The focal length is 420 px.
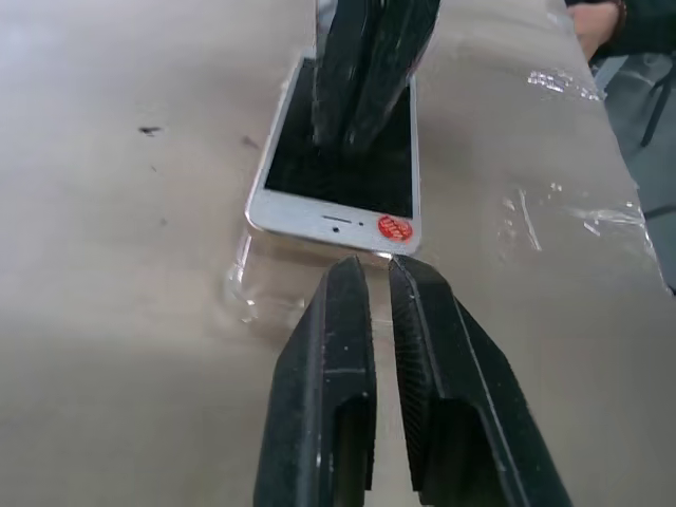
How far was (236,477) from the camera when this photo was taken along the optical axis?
0.092 m

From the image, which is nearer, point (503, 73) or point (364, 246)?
point (364, 246)

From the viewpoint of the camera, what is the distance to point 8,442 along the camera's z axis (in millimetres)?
89

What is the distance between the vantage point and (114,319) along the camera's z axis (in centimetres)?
11.1

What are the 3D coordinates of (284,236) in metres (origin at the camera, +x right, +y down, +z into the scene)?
(-0.017, -0.006, 0.127)

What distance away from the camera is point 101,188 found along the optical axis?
14.0cm

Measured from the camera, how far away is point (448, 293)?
0.075 m

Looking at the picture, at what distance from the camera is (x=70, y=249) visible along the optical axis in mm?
123

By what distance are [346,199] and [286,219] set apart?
22 millimetres

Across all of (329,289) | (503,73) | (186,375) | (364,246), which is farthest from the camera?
(503,73)

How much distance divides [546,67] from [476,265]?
7.50 inches

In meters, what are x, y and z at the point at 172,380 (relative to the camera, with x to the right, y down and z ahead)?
(-0.042, 0.032, 0.104)

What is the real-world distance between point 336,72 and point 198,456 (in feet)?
0.335

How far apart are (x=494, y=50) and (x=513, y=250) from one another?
0.582 ft

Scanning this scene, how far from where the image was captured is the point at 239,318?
0.388 ft

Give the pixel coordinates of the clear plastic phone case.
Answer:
(276, 294)

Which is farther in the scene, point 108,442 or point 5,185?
point 5,185

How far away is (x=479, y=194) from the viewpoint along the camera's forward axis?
0.566 feet
